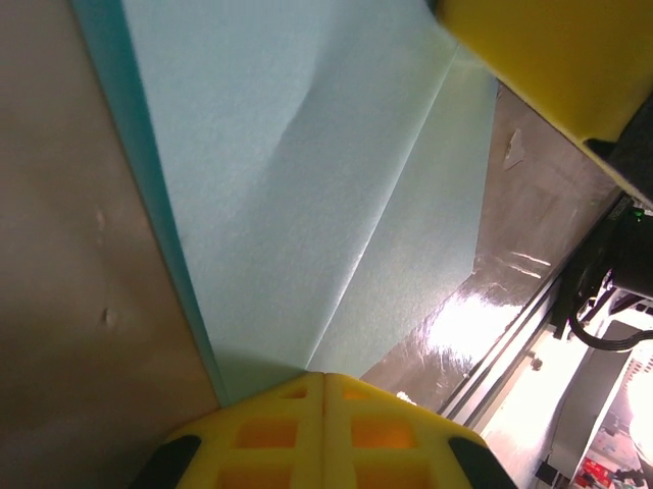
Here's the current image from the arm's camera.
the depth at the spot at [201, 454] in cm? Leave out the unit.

6.0

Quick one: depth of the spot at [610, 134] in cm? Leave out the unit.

6.3

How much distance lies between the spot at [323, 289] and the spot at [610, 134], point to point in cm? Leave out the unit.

5.7

